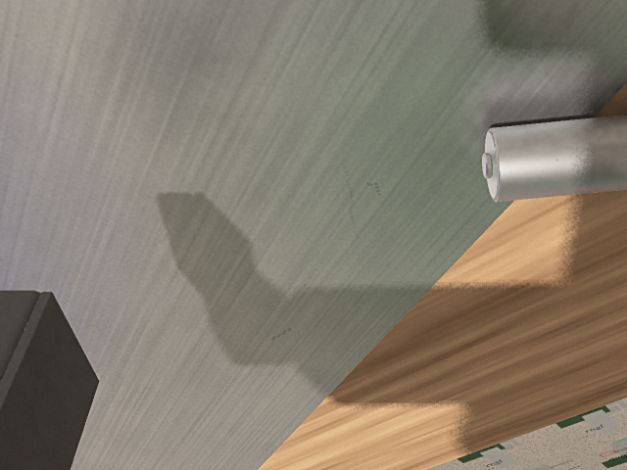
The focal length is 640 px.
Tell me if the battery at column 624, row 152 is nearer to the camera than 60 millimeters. no
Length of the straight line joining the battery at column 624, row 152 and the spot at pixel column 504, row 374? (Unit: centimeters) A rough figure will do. Around 9 centimeters.
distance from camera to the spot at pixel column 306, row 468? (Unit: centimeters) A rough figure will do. It's 23 centimeters away.
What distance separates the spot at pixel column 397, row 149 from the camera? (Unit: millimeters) The depth is 129 millimeters.
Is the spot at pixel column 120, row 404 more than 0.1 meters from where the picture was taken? yes
